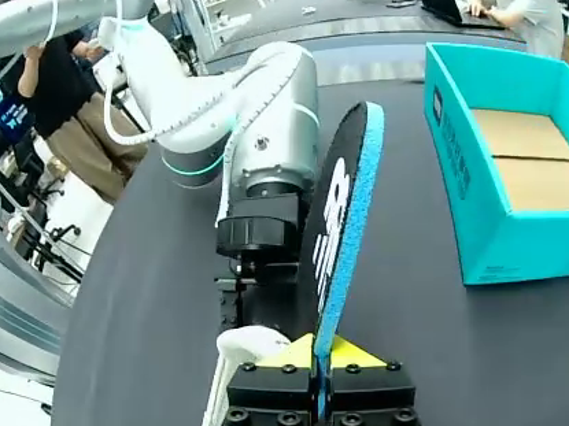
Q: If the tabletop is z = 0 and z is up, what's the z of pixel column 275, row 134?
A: Around 14.8 centimetres
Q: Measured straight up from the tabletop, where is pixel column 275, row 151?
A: Around 14.0 centimetres
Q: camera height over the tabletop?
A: Around 31.4 centimetres
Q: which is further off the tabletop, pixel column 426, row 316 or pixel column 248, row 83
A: Pixel column 248, row 83
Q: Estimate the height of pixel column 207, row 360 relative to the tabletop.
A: Around 0.0 centimetres
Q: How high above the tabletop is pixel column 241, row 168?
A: Around 13.3 centimetres
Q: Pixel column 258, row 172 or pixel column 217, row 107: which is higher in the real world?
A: Pixel column 217, row 107
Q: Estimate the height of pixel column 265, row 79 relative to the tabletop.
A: Around 18.3 centimetres
